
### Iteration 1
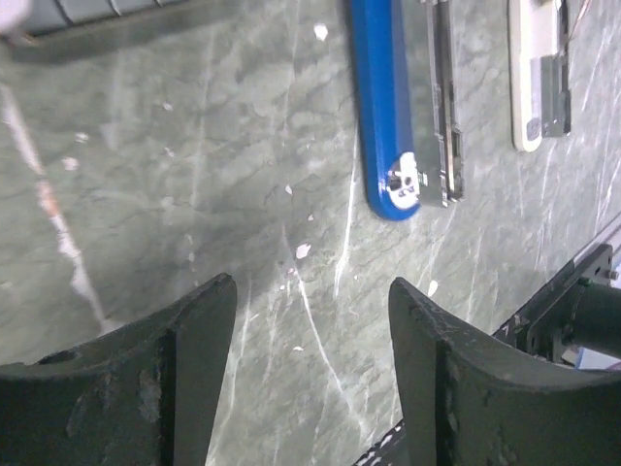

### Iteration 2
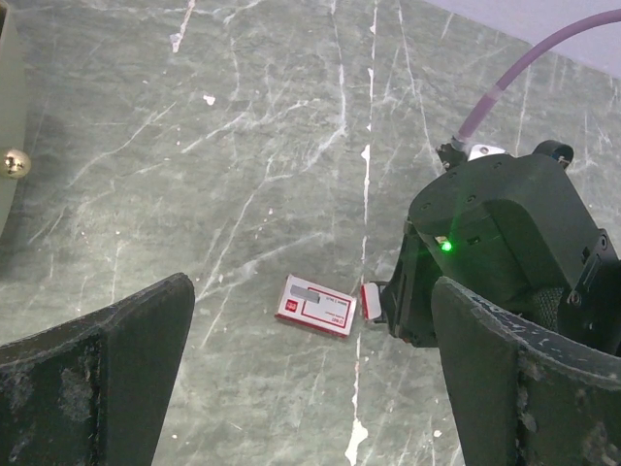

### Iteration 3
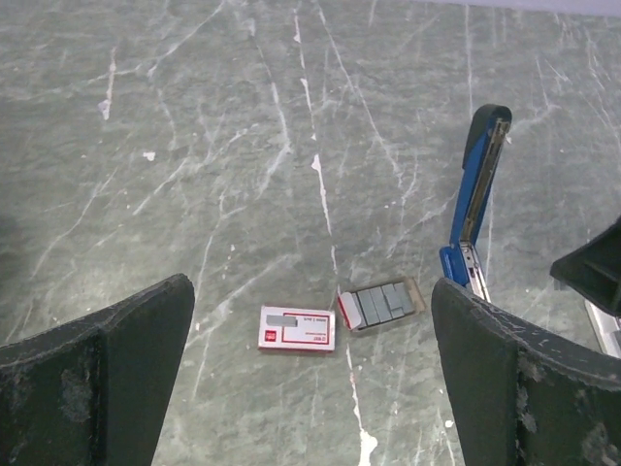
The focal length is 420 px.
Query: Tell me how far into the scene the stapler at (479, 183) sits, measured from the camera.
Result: 396 mm
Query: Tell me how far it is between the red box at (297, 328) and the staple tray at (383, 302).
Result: 92 mm
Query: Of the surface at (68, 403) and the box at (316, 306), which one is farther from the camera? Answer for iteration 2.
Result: the box at (316, 306)
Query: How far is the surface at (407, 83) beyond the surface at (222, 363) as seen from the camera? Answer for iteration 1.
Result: 53 mm
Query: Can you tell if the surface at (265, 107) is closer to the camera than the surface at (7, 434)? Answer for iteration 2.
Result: no
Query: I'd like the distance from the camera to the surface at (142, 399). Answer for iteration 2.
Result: 111 mm
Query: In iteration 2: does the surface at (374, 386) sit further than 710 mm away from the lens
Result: no
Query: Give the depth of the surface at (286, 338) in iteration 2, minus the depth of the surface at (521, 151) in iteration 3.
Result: -154 mm
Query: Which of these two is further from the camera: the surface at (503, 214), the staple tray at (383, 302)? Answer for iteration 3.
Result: the surface at (503, 214)
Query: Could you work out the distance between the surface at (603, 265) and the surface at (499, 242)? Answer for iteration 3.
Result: 173 mm
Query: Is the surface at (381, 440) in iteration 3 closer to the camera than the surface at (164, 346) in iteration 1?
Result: no
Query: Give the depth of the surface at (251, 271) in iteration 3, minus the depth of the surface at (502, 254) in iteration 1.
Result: 104 mm
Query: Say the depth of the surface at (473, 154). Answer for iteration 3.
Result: 388 mm
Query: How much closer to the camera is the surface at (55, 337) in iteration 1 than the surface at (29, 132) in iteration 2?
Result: 241 mm
